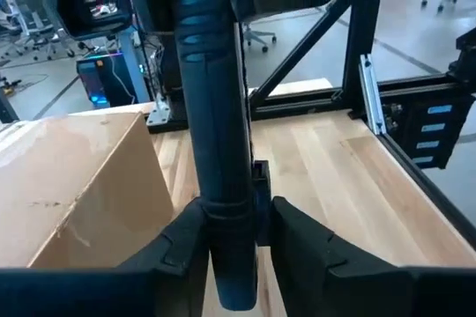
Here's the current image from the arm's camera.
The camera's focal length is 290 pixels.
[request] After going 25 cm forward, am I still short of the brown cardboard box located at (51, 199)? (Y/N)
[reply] N
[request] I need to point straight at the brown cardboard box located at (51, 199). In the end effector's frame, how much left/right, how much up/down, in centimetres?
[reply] left: 14.3 cm, down: 5.5 cm
